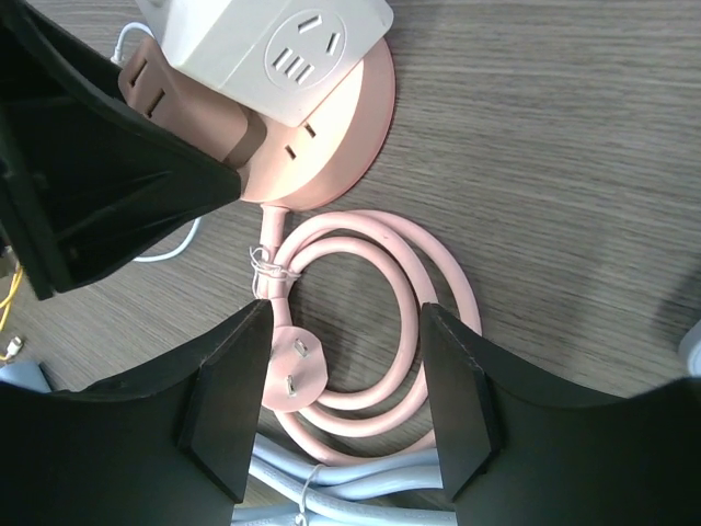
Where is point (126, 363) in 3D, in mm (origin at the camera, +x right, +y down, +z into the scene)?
(-151, 68, 286)

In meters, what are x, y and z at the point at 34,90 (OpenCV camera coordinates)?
(-0.081, -0.044, 0.108)

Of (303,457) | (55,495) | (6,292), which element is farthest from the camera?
(6,292)

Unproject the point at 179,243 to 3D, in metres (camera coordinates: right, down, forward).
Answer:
(-0.105, -0.011, 0.259)

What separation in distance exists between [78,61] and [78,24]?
21.6 cm

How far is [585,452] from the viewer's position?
0.051 meters

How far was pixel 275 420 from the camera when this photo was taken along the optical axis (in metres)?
0.217

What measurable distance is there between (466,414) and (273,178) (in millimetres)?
128

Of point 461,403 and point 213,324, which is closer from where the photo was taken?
point 461,403

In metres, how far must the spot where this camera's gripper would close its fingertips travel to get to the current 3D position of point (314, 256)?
0.054

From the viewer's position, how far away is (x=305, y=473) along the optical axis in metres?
0.183

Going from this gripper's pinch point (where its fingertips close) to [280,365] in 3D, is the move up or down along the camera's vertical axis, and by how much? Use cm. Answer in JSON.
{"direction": "down", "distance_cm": 2.6}

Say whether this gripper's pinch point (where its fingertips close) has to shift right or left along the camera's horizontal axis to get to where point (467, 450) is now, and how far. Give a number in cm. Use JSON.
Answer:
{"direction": "right", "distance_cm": 2.7}

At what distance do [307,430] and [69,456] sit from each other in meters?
0.168

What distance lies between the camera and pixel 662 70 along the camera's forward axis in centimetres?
13.6

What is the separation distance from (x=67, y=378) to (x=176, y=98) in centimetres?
27.8

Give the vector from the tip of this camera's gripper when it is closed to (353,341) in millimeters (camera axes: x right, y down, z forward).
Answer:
(3, 18, 45)

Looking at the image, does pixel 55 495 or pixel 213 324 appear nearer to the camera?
pixel 55 495

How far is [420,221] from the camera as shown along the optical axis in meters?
0.178

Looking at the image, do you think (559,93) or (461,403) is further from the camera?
(559,93)

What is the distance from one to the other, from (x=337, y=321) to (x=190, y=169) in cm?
9.1

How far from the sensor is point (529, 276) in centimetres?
15.6

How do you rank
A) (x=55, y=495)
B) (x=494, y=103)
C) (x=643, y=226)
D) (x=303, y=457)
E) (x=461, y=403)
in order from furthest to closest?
(x=303, y=457) > (x=494, y=103) > (x=643, y=226) > (x=461, y=403) > (x=55, y=495)

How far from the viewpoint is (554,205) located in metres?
0.152

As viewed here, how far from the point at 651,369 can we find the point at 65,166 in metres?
0.191

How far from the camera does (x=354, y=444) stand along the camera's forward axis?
0.193 meters

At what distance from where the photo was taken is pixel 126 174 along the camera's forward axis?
14.1 cm
